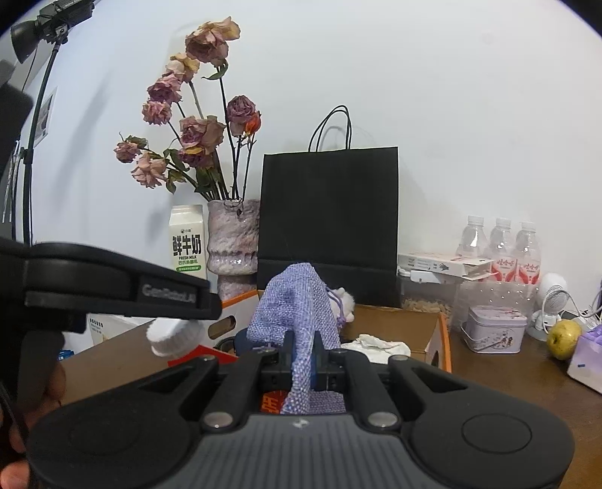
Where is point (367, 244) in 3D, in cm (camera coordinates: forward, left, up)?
(44.4, -10.6, 4.4)

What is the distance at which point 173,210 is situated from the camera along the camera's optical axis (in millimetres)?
529

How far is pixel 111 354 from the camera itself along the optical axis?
36.7 centimetres

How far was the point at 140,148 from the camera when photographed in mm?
516

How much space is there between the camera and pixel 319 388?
0.301 feet

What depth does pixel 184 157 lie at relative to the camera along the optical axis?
43.6cm

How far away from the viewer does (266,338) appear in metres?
0.164

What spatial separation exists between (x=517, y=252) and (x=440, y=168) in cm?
22.9

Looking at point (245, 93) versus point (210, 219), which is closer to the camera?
point (210, 219)

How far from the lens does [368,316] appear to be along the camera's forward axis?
0.428 m

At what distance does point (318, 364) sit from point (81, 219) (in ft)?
4.206

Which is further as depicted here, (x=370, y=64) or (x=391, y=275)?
(x=370, y=64)

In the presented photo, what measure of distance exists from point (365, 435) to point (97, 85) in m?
1.477

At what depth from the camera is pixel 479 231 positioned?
44.9 cm

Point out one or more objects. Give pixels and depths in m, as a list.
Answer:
- purple woven pouch (297, 312): 0.151 m

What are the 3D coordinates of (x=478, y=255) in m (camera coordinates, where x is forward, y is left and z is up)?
(0.456, -0.334, 0.032)

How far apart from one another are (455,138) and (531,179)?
188mm

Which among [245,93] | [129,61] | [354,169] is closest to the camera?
[354,169]
